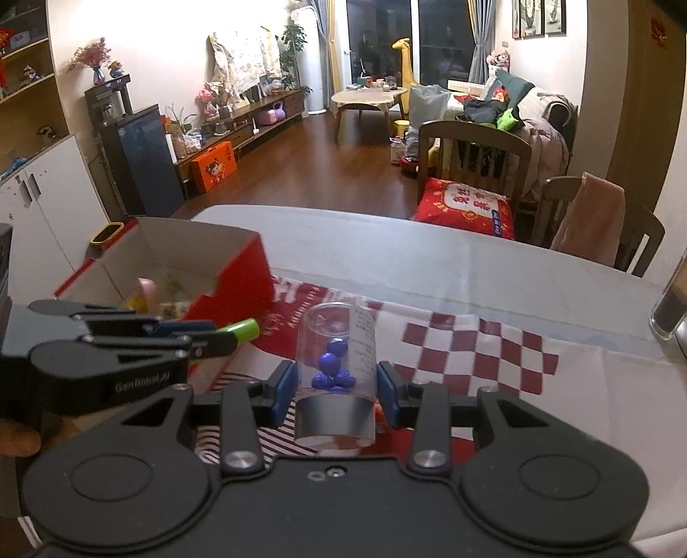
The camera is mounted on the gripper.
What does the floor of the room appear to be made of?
The floor appears to be made of dark reddish-brown wood.
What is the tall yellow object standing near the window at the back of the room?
A giraffe figure
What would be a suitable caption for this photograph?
Robotic grippers at work above a dining table
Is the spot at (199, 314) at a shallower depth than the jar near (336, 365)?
No
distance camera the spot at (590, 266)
The camera's distance to the spot at (590, 266) comes out to 45.3 cm.
